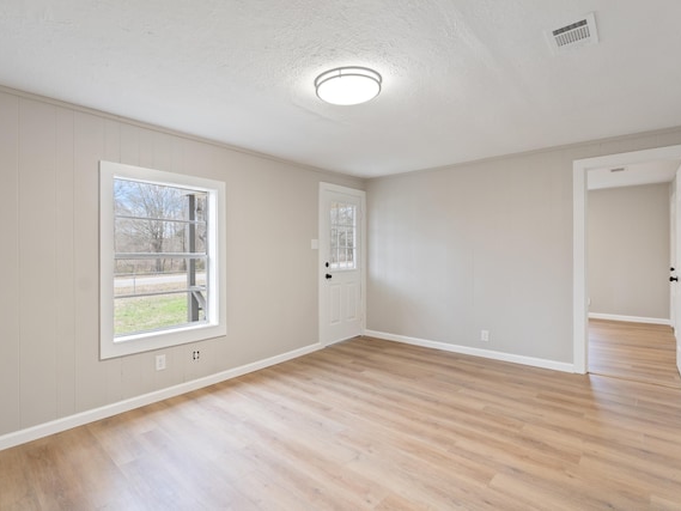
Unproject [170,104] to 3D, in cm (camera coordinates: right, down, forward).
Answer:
(-130, -115, 273)

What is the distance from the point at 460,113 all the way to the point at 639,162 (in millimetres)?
2041

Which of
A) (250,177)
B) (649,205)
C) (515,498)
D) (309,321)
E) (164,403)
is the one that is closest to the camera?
(515,498)

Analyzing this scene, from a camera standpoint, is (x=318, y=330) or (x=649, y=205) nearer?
(x=318, y=330)

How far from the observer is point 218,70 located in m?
2.23

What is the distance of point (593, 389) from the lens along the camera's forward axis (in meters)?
3.45

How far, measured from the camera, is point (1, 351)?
239 centimetres

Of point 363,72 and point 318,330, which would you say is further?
point 318,330

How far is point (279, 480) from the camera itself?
2064mm

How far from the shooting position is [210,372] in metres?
3.60

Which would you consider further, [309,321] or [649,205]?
[649,205]

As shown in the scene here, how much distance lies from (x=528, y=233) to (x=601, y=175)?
2425 mm

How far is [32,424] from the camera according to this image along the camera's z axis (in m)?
2.50

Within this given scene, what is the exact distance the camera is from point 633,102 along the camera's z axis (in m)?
2.83

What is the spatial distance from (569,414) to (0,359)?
4.17 m

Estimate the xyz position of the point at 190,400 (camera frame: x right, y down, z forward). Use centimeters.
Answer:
(-133, 129, 319)

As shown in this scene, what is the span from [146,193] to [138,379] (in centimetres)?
165

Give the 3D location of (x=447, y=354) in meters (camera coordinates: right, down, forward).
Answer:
(1.35, 1.26, 4.64)

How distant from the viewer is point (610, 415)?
2897 mm

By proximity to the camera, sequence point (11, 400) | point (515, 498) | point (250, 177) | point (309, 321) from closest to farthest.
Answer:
point (515, 498)
point (11, 400)
point (250, 177)
point (309, 321)

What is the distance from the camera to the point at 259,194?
162 inches

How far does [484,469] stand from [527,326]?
2484 mm

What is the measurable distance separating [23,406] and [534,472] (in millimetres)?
3365
